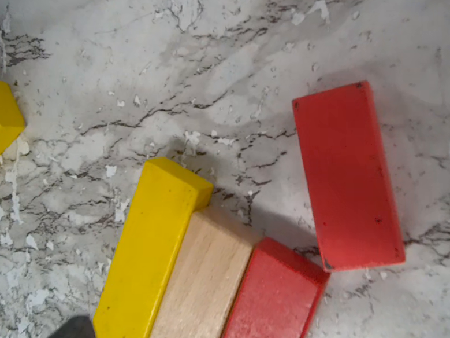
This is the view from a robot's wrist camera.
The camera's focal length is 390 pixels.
**Not the length, the width: how wide is the red bar @ (359, 230)? Use mm.**
~29 mm

**Now find how far the red bar @ (359, 230) is from the long yellow bar @ (174, 193). Use mm.**
~78 mm

**Which one is more distant from the lens: the red bar @ (359, 230) or the long yellow bar @ (174, 193)?**
the long yellow bar

